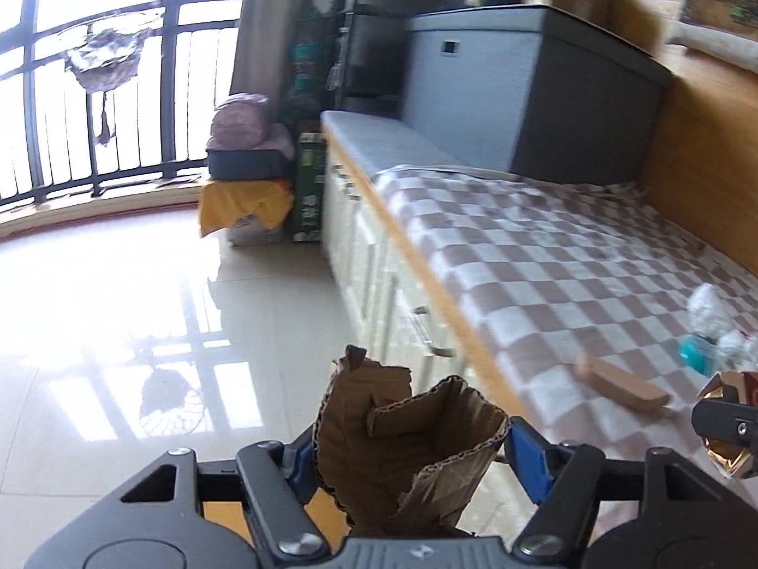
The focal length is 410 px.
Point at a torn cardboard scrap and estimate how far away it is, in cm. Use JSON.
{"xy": [389, 451], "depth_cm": 14.3}
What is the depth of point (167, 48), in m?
1.281
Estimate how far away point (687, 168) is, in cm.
67.9
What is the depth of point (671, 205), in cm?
73.7
